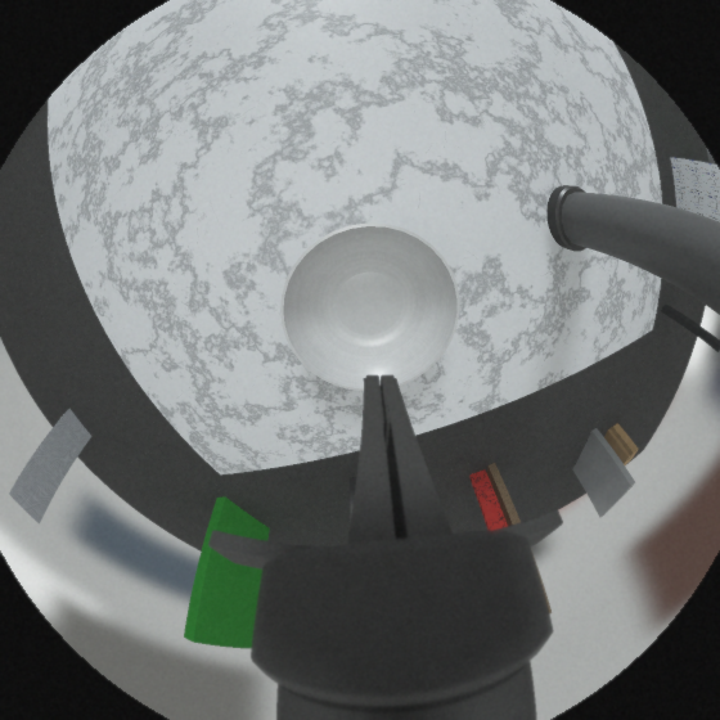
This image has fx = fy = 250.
Query: What distance separates the bowl @ (369, 305) from the camera? Tell me briefly.
Result: About 278 millimetres.
Query: what depth is pixel (94, 361) at
Answer in a sentence.
Result: Pixel (94, 361) sits about 1046 millimetres away.
Query: What's the depth to pixel (208, 385)? Answer in a sentence.
Result: It's roughly 331 millimetres from the lens.
Query: the depth at pixel (363, 325)? Tell me briefly.
Result: Close to 291 millimetres.
